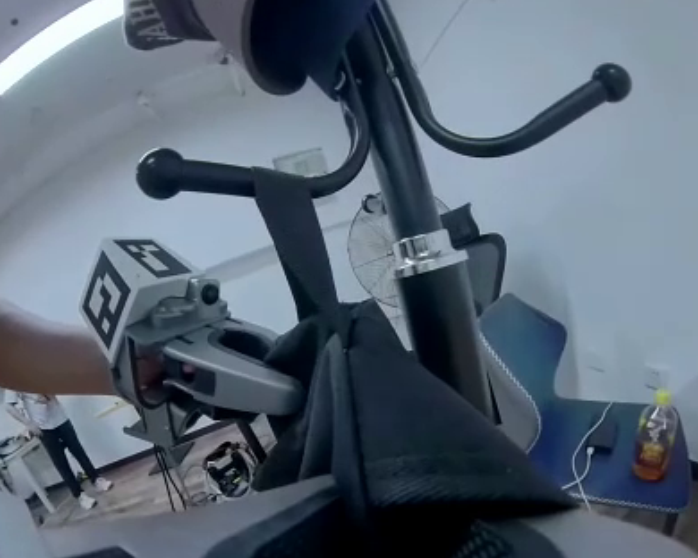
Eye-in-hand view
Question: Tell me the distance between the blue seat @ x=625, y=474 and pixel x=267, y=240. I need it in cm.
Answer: Approx. 266.7 cm.

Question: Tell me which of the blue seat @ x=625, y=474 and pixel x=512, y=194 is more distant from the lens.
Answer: Pixel x=512, y=194.

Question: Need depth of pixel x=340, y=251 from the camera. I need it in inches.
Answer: Approx. 102.2 in.

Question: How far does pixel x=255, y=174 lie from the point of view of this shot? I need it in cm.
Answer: Approx. 12.9 cm.

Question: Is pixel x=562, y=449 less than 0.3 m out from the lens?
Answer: No.

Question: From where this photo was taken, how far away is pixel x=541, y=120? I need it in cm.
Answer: Approx. 12.1 cm.

